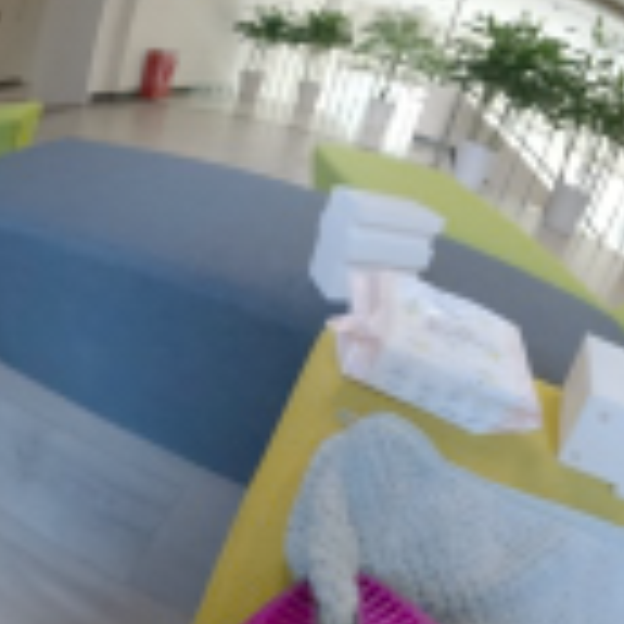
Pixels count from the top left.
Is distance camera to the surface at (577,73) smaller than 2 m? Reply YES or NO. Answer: NO
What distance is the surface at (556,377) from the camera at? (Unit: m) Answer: 0.511 m
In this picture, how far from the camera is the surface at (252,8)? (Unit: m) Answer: 5.804 m
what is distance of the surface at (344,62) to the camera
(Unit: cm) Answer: 569.7 cm
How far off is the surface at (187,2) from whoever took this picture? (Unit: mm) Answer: 4615 mm
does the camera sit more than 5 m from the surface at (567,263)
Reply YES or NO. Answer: NO
